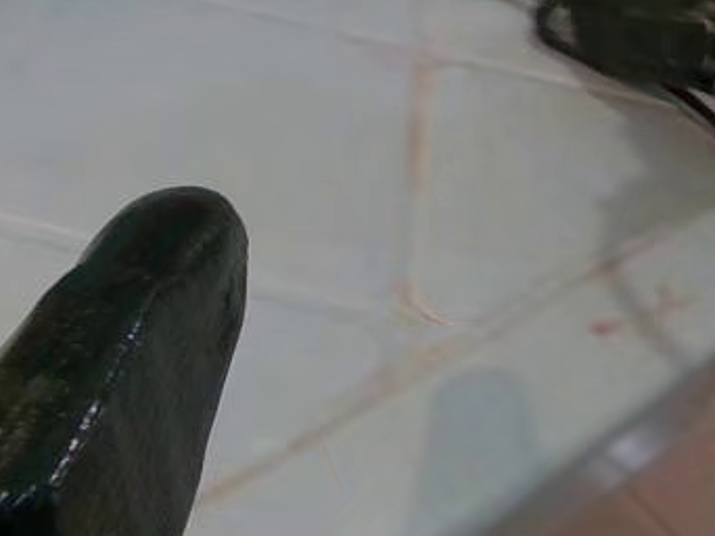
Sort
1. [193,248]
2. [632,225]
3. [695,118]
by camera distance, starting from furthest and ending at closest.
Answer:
[695,118]
[632,225]
[193,248]

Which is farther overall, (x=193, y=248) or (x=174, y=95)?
(x=174, y=95)

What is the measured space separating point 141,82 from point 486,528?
0.499ft

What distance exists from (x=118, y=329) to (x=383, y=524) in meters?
0.096

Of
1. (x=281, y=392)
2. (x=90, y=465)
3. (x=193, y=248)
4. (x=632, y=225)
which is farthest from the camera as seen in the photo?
(x=632, y=225)

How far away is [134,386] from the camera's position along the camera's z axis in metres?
0.071

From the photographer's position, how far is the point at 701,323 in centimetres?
19.2

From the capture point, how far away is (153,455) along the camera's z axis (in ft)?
0.251

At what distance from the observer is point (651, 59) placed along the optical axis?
0.230 metres

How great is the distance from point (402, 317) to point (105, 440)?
12.5 centimetres

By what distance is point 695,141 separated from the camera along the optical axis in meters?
0.237

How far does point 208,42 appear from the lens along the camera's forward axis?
25.6 cm

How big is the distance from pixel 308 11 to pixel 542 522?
0.176 metres

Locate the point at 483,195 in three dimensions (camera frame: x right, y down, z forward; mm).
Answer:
(33, -19, 217)

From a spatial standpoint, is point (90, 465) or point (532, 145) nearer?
point (90, 465)

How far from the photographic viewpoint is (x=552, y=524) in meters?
0.177

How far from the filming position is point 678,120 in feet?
0.802

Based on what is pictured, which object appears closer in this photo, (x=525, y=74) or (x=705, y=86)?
(x=705, y=86)

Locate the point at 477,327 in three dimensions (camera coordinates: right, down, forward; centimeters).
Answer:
(2.7, 1.3, 18.8)

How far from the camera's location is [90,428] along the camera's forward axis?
6.4 cm

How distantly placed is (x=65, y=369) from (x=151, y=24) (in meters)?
0.214

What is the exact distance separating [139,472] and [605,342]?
0.136m

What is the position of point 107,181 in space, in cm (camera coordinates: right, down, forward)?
(-5.9, -2.1, 21.0)
